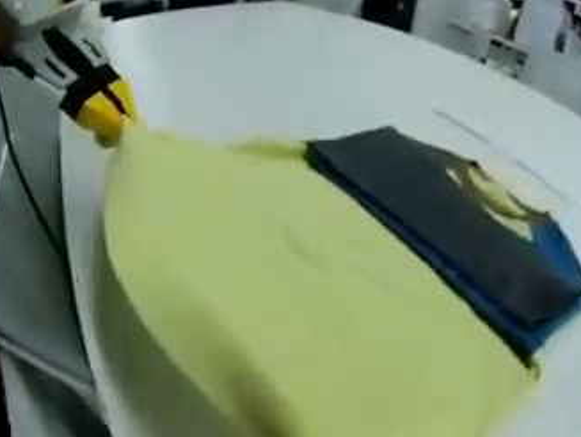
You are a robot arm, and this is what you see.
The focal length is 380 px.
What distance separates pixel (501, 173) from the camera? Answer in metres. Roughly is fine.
0.44 m
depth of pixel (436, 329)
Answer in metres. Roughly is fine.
0.22 m
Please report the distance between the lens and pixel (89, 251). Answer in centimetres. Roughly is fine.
30 cm
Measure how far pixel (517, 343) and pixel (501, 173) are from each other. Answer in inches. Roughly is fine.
11 in
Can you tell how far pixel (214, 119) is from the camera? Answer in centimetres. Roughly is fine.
50 cm
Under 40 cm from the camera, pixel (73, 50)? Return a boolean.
true
